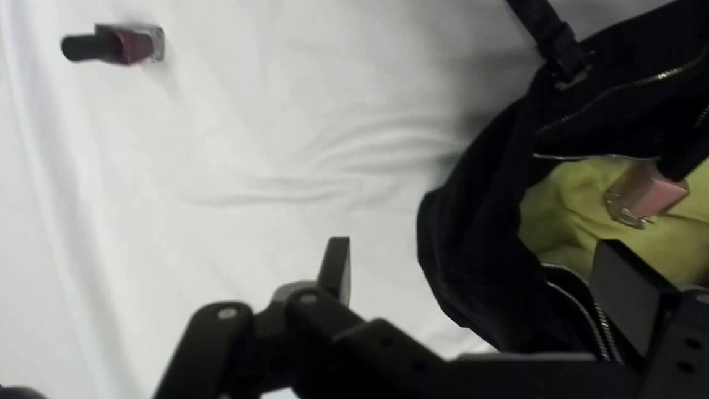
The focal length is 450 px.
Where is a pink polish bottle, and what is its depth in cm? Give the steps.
Position in the image: (654, 191)
Endpoints: (653, 160), (682, 200)
Apparent size = sqrt((682 - 653)**2 + (200 - 160)**2) = 49 px
Actual size ~ 3.1 cm
Distance from the camera = focal length * actual size / apparent size = 450 * 3.1 / 49 = 28.5 cm
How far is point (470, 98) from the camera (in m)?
0.342
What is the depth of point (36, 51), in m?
0.383
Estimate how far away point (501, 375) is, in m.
0.091
